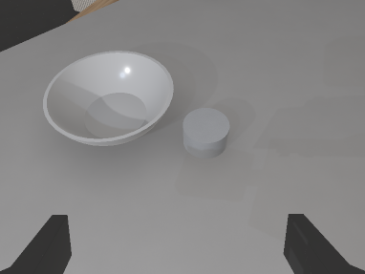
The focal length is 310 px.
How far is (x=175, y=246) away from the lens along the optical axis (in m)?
0.210

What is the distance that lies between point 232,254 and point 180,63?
20.2 cm

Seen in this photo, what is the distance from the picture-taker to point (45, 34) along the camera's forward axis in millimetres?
369

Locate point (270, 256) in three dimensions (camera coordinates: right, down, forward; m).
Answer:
(0.058, 0.078, 0.206)

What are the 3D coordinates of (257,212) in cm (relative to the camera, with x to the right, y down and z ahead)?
(5.4, 5.4, 22.5)

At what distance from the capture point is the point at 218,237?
0.701ft

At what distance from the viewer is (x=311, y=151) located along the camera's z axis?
0.256 metres

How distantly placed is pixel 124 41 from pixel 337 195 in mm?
267

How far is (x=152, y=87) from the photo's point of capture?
28.6 centimetres

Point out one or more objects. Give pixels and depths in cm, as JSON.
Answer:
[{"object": "cylinder", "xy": [205, 133], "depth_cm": 24.4}, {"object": "bowl", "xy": [108, 97], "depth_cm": 29.4}]

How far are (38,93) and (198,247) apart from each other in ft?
0.712

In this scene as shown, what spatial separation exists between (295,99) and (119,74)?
0.168 meters

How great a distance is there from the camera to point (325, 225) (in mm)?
218

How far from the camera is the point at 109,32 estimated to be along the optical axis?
0.369 metres

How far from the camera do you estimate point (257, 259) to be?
0.204m
